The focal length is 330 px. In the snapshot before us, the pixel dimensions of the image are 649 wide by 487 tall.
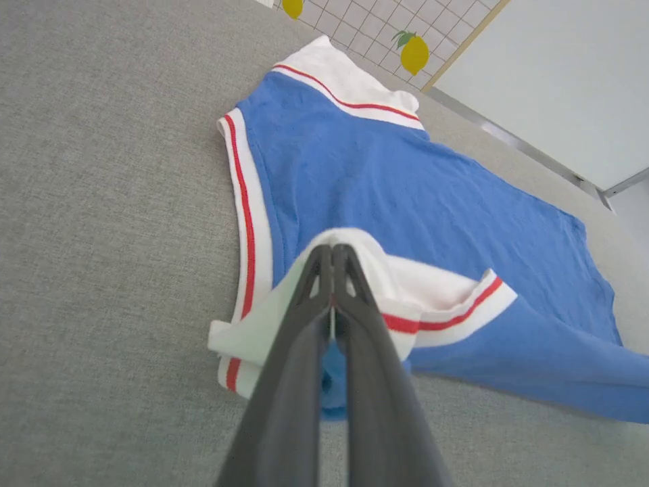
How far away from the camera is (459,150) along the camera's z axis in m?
0.392

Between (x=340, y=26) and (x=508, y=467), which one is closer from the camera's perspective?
(x=508, y=467)

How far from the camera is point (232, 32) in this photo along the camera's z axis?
289 mm

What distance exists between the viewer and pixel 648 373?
259 mm

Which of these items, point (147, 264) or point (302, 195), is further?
point (302, 195)

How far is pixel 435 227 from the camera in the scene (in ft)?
0.970

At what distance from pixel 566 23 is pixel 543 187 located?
32.88 inches

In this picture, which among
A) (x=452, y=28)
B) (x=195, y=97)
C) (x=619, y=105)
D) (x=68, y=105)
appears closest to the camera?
(x=68, y=105)

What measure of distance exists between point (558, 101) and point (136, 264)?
1.461 m

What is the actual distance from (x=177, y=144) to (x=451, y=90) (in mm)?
1187

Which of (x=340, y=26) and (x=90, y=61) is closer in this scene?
(x=90, y=61)

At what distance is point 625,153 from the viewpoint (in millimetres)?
1341

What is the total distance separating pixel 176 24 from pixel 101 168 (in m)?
0.160

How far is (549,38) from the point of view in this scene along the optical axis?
0.974m

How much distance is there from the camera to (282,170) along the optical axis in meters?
0.237

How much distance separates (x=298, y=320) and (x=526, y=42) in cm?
128.3

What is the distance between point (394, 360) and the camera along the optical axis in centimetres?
6.6

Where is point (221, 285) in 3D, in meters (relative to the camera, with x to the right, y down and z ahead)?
(-0.059, 0.024, 0.188)

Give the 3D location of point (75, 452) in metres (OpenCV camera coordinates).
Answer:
(-0.105, 0.089, 0.135)

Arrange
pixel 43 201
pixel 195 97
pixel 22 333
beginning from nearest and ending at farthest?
1. pixel 22 333
2. pixel 43 201
3. pixel 195 97

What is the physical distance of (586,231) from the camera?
480 millimetres

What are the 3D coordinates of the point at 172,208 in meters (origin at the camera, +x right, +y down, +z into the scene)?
(-0.090, -0.021, 0.191)

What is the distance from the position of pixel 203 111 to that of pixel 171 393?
183mm
